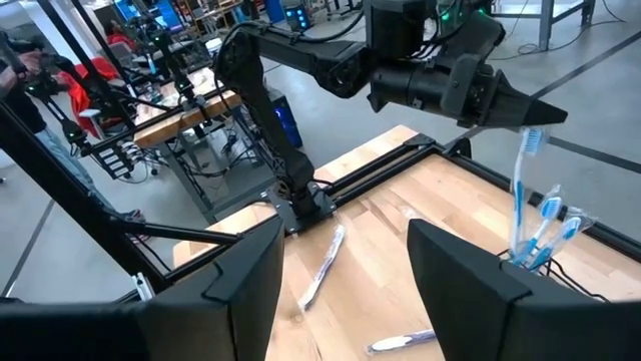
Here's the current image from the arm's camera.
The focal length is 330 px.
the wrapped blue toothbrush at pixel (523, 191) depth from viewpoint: 35.3 cm
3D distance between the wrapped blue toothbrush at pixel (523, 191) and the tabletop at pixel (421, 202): 37.0 cm
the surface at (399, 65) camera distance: 38.7 cm
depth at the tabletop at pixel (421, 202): 72.1 cm
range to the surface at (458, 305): 7.6 cm
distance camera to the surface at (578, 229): 36.2 cm
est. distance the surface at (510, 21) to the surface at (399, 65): 398.0 cm
